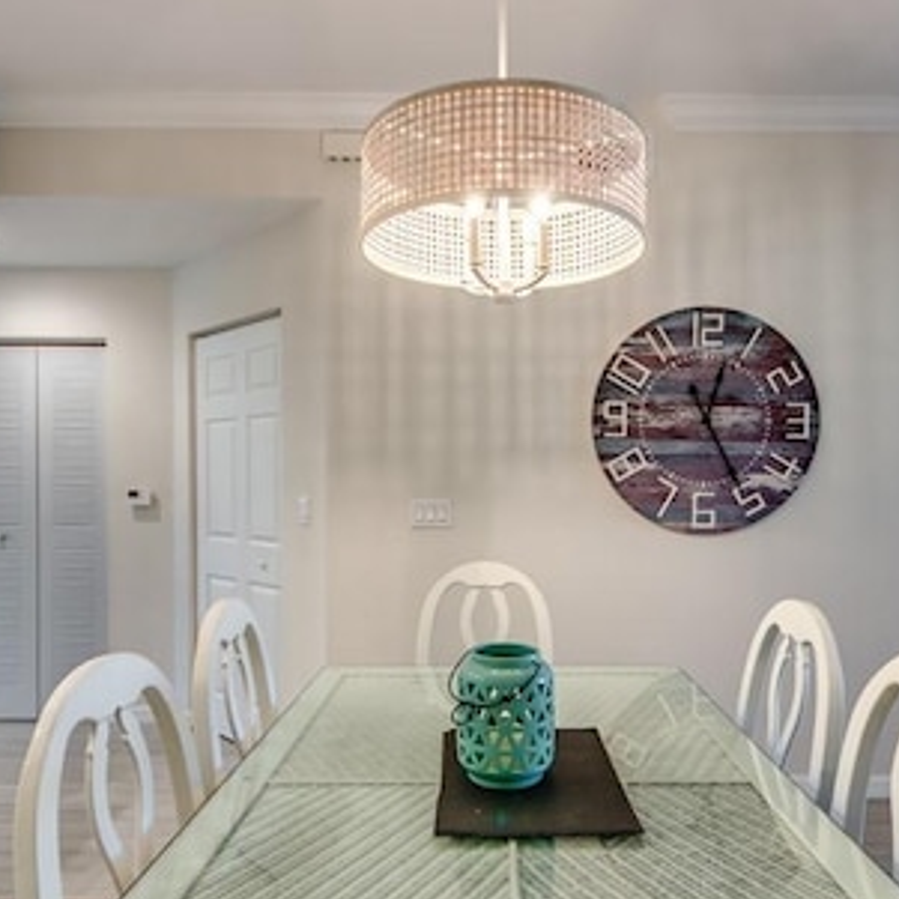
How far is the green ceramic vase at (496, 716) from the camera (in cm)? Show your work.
Edges: (502, 640), (502, 792)
Physical size ≈ 23.9 cm
Size in the image = 792 - 640 = 152 px
Focal length ≈ 860 px
Depth = focal length · physical size / size in the image = 860 · 23.9 / 152 = 135.2 cm
